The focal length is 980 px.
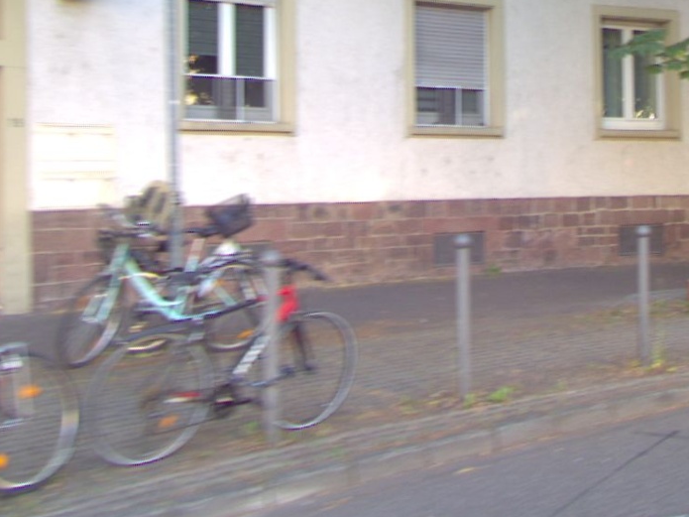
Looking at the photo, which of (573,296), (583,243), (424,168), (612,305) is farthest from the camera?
(583,243)

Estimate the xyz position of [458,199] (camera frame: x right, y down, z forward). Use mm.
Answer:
(1449, -714, 12292)

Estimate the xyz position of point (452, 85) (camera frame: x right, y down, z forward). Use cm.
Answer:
(139, -213, 1244)

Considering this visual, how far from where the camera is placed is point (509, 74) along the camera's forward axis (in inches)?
497

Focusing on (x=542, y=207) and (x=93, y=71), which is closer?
(x=93, y=71)

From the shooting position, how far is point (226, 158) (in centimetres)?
1083

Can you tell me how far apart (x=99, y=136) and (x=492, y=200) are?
5.06 m

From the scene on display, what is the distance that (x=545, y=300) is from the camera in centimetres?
1024

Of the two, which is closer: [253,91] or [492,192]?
[253,91]

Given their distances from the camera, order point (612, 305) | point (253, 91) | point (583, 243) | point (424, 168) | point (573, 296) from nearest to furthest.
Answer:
point (612, 305)
point (573, 296)
point (253, 91)
point (424, 168)
point (583, 243)

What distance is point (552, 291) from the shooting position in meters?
11.0

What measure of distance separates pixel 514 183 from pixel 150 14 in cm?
517

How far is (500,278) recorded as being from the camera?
12.1 meters

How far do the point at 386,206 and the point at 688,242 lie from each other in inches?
192

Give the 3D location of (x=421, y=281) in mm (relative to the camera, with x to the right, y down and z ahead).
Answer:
(922, 251, 11582)

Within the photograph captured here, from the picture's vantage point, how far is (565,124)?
13038mm

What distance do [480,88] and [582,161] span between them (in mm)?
1805

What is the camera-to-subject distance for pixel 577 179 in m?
13.2

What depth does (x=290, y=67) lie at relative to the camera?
36.6ft

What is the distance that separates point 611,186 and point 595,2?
2442 mm

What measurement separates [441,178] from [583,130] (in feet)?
7.63

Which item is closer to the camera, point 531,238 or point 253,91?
point 253,91

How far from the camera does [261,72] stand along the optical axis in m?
11.1
